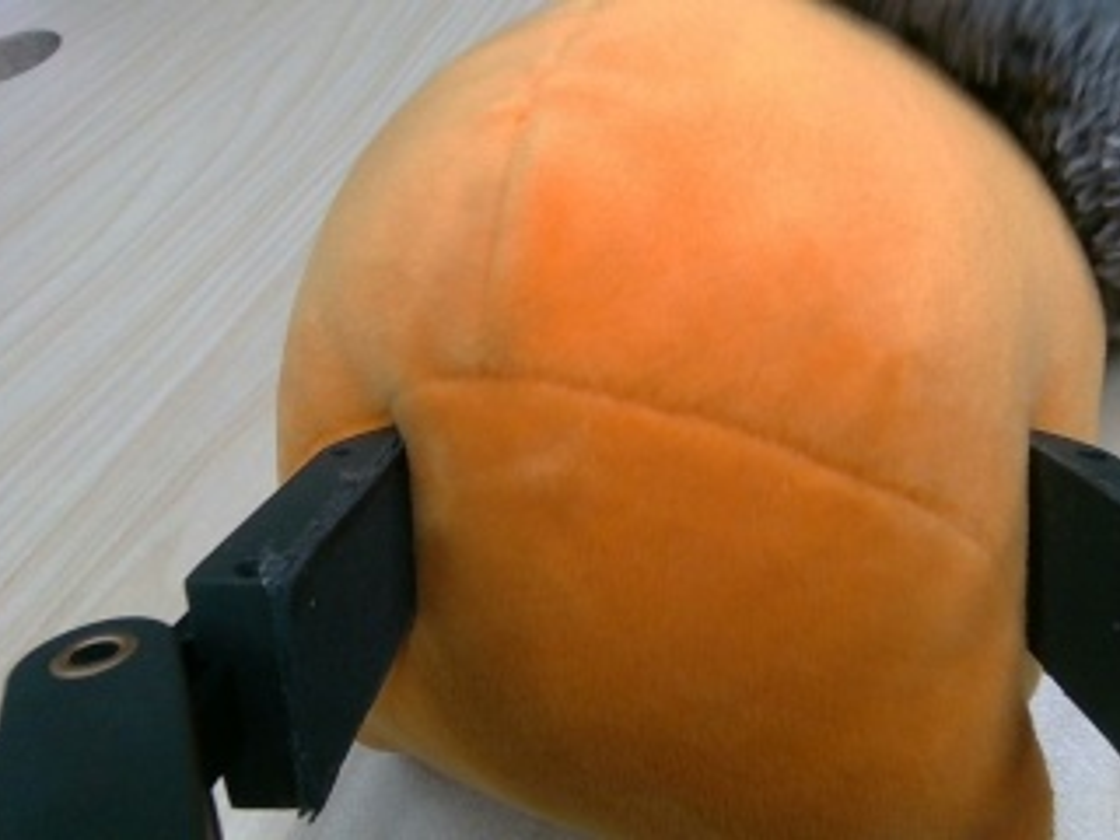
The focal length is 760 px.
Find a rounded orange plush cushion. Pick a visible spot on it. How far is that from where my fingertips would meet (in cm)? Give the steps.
Where the fingertips would meet: pixel (706, 464), depth ≈ 11.2 cm
Rounded orange plush cushion: pixel (701, 292), depth ≈ 7.4 cm
Forward = object depth − fingertip depth = 7.4 − 11.2 = -3.8 cm
Right of the fingertips ≈ -0.4 cm
Down from the fingertips ≈ -1.9 cm
Straight-line distance = √(forward² + right² + down²) = √((-3.8)² + (-0.4)² + (-1.9)²) = 4.3 cm
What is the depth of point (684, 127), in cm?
7.9
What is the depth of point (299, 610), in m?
0.062
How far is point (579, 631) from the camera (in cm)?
7.7
